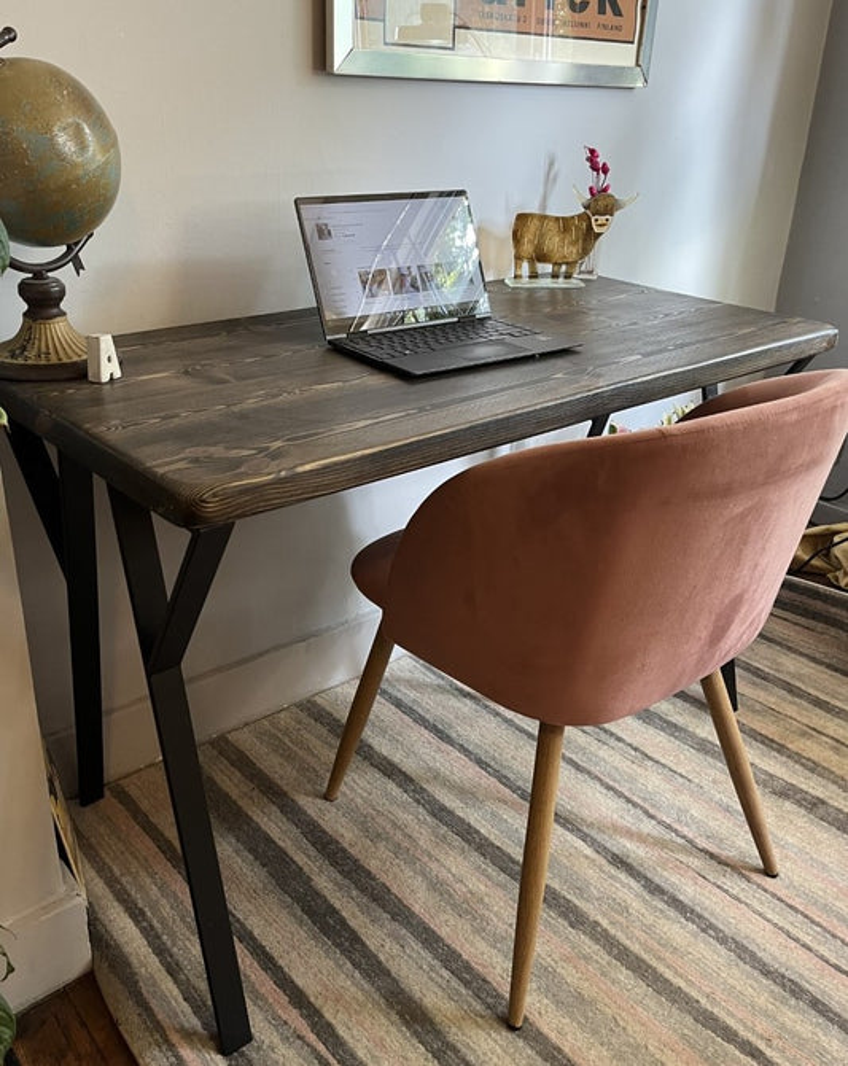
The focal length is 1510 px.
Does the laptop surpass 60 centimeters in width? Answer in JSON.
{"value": false}
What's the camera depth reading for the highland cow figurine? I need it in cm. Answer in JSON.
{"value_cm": 247}
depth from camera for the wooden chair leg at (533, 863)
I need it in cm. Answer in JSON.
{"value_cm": 196}
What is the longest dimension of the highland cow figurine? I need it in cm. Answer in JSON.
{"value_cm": 21}
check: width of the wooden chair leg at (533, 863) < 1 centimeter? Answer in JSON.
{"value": false}
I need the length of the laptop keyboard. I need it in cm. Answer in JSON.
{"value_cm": 26}
